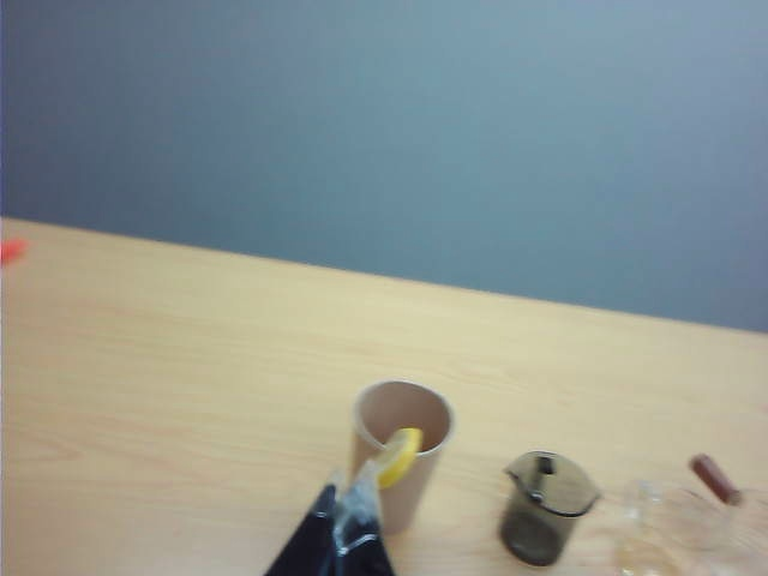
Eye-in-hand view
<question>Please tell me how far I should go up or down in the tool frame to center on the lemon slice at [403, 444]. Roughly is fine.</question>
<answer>7 inches down.</answer>
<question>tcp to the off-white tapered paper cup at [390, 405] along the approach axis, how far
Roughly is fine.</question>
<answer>10 inches.</answer>
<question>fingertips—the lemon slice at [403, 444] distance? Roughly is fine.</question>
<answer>10 inches.</answer>
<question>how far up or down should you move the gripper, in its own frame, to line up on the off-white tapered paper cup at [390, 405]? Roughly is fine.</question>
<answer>8 inches down.</answer>
